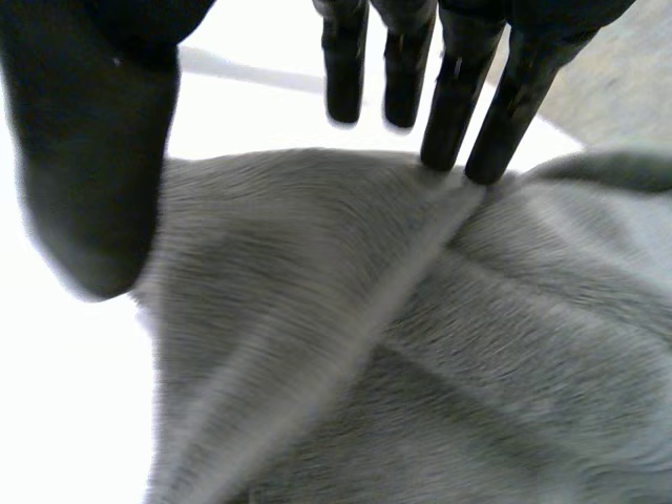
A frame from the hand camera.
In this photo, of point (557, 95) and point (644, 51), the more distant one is point (557, 95).
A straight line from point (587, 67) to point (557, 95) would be 6.0 cm long.
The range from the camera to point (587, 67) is 68.8 cm.
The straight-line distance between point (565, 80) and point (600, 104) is 7.7 cm.
